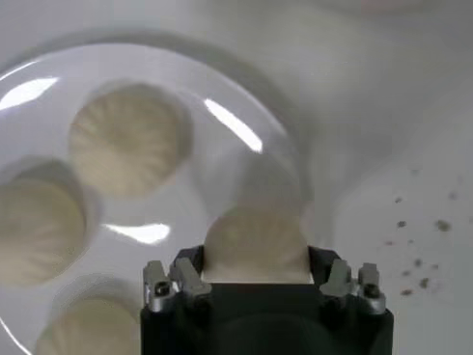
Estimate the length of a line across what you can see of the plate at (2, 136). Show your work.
Physical size: about 21.4 cm
Opposite edges: (38, 58), (138, 306)
Size in the image = sqrt((138 - 38)^2 + (306 - 58)^2) = 267 px
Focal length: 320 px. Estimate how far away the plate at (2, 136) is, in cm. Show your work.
Distance from the camera = focal length * physical size / size in the image = 320 * 21.4 / 267 = 25.6 cm
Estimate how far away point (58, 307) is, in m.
0.267
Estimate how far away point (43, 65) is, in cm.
23.7
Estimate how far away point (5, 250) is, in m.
0.213
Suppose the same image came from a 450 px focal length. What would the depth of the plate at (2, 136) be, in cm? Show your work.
Distance from the camera = focal length * physical size / size in the image = 450 * 21.4 / 267 = 36.1 cm
